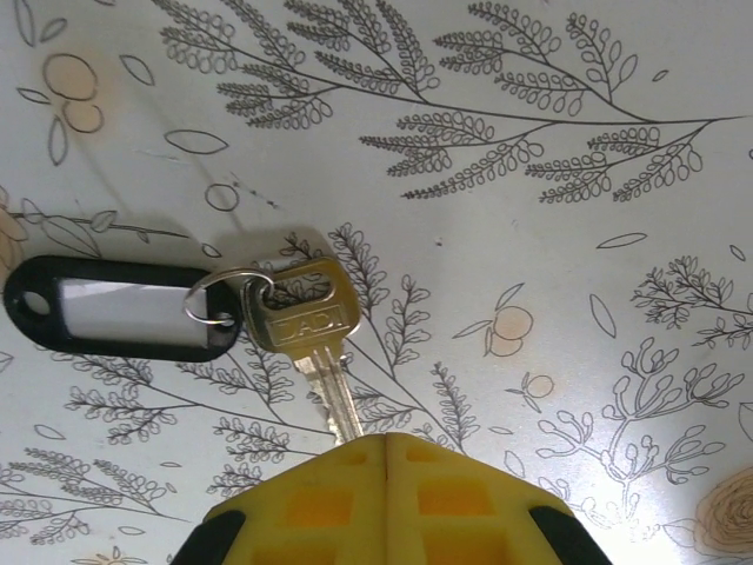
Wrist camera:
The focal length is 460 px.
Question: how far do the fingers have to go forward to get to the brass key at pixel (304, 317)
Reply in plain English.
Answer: The approach-axis offset between the TCP and the brass key at pixel (304, 317) is 1.8 cm.

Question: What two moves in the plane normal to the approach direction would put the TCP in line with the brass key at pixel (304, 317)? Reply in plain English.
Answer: In its own frame, the gripper should go toward the brass key at pixel (304, 317) by 1.8 cm left and 2.2 cm up.

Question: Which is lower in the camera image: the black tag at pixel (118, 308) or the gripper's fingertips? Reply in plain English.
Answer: In the camera image, the gripper's fingertips appear lower than the black tag at pixel (118, 308).

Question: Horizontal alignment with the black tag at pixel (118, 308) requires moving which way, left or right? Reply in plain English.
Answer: Compared with the jaws, the black tag at pixel (118, 308) is off to the left.

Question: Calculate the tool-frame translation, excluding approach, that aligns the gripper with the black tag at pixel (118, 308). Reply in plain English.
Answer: To center the black tag at pixel (118, 308) on the tool axis, the gripper moves 5.7 cm left and 2.5 cm up.

